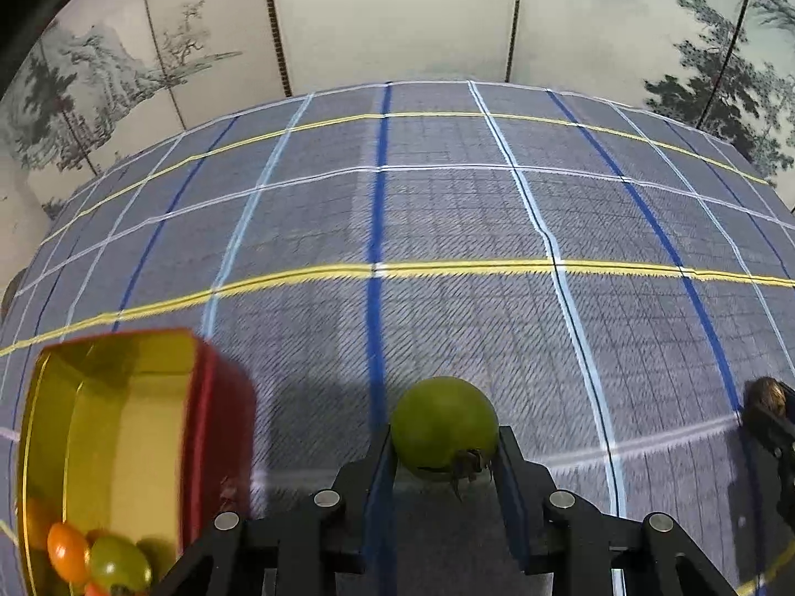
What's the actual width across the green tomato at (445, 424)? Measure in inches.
1.3 inches.
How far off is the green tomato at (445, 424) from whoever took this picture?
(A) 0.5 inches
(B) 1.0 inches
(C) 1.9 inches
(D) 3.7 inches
(D)
